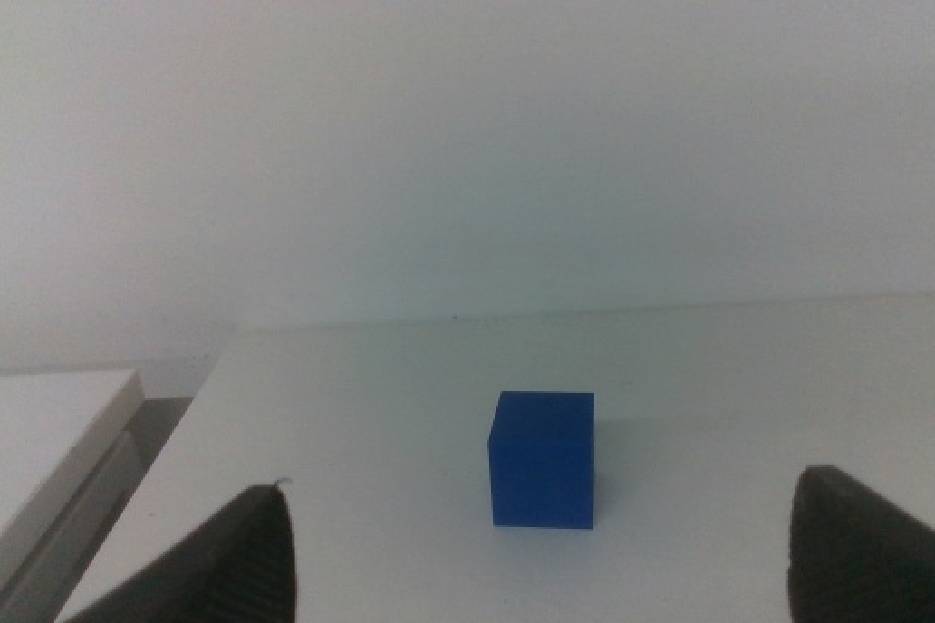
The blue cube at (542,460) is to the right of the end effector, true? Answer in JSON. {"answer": true}
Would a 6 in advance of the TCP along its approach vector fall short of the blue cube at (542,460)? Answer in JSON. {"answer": true}
